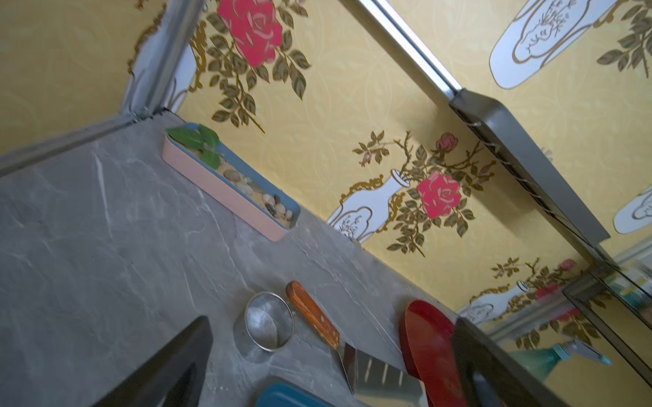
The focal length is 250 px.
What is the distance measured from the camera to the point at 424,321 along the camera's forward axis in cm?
62.7

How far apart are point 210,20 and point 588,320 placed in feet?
3.969

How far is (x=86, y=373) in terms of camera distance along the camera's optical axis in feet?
0.721

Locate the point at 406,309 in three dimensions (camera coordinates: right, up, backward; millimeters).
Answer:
(184, -224, -570)

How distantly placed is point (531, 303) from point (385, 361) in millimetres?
678

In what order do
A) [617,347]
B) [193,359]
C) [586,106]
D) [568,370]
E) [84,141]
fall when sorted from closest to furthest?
[193,359], [84,141], [586,106], [617,347], [568,370]

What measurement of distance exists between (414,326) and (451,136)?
16.52 inches

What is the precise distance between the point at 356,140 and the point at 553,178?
36.8 cm

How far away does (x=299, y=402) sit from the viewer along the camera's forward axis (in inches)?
12.38

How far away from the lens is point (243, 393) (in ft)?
0.931

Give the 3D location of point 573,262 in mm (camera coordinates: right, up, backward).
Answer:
(739, -164, -735)

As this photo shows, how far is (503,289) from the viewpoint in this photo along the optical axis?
31.20 inches

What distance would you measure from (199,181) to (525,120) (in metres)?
0.682

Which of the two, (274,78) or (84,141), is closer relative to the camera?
(84,141)

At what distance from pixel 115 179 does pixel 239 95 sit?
0.915 ft

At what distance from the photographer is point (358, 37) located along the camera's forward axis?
46.1 cm

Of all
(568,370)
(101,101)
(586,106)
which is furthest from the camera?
(568,370)

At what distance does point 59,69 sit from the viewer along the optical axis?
11.87 inches

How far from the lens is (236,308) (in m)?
0.341

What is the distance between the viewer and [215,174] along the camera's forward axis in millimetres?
417

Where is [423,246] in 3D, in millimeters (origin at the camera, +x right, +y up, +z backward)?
(284, -115, -713)

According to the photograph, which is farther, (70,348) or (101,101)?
(101,101)
